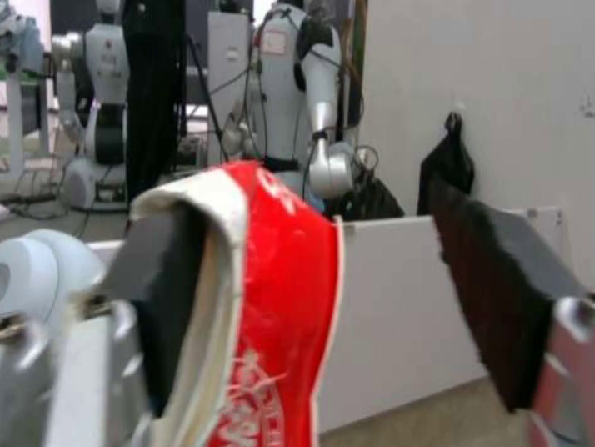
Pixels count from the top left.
How far away from the viewer does pixel column 438, row 364 sit? It's 3.6 ft away.
what is distance of pixel column 451, row 316 to the camera Estimated at 3.5 ft.
How far away from the viewer does pixel column 392, row 116 sit? About 6.5 ft from the camera.
Tell me the distance between the camera and pixel column 524, row 135. Roughly 4.5 ft from the viewpoint.
8 ft — is pixel column 414, row 385 closer than that to the camera? Answer yes or no. Yes
